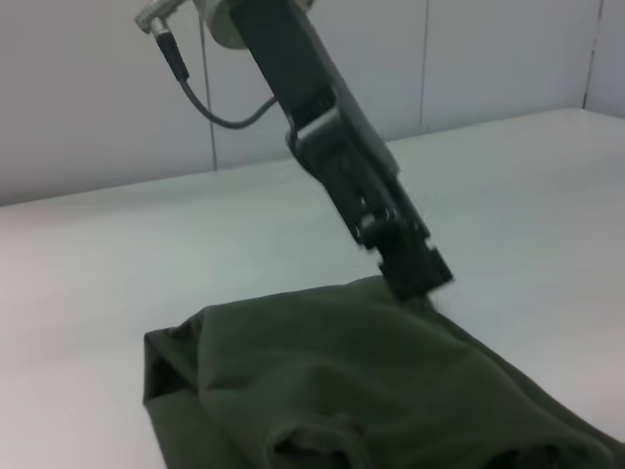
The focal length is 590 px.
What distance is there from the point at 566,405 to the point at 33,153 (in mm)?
736

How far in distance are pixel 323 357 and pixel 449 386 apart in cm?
9.6

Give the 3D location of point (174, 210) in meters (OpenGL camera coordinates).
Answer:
(-0.189, 0.034, -0.778)

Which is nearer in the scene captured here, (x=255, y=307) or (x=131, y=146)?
(x=255, y=307)

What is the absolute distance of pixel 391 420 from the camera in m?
0.397

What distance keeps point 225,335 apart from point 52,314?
188 millimetres

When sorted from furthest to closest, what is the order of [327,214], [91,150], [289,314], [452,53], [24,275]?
[452,53] → [91,150] → [327,214] → [24,275] → [289,314]

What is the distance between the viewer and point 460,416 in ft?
1.301

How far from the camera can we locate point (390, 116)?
1.042 meters

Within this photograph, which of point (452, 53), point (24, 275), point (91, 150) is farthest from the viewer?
point (452, 53)

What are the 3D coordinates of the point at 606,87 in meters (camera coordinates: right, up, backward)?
(0.551, 0.284, -1.140)

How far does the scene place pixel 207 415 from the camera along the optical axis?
41.1 centimetres

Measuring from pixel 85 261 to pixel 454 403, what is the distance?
43.4 cm

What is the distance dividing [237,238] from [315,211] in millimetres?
120

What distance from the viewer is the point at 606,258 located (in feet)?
2.013

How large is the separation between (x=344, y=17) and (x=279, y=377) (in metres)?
0.675

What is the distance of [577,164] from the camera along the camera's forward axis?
892 millimetres

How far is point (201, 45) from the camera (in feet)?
2.827

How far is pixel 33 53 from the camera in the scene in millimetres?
777

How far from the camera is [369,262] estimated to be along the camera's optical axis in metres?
0.613

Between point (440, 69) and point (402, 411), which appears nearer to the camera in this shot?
point (402, 411)

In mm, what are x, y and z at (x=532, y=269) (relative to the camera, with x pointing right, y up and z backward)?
(215, -33, -598)

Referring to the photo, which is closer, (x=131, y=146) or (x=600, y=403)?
(x=600, y=403)
